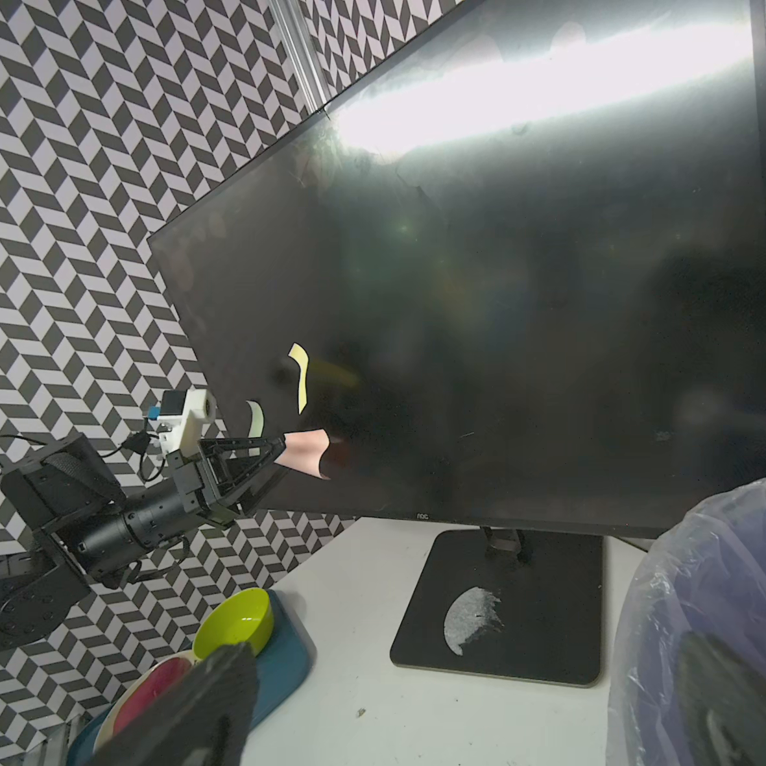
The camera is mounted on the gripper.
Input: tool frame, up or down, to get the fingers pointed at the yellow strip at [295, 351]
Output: Down.
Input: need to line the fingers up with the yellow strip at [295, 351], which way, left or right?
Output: Left.
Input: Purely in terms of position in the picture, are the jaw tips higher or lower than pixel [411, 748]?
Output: Higher.
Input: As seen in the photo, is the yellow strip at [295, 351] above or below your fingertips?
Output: Above.
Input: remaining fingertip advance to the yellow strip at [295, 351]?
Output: 354 mm.
